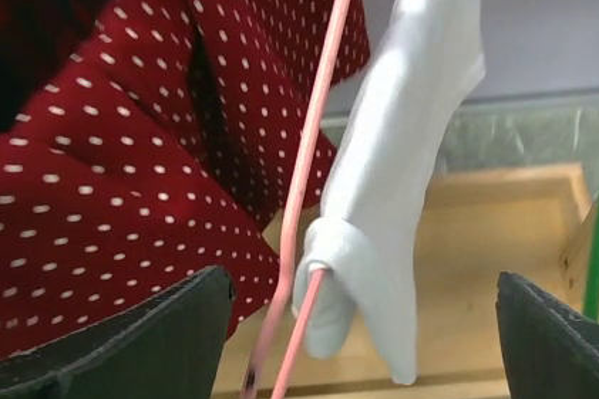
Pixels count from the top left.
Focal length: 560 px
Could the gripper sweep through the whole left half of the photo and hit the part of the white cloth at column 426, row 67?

no

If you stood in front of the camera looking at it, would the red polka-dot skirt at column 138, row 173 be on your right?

yes

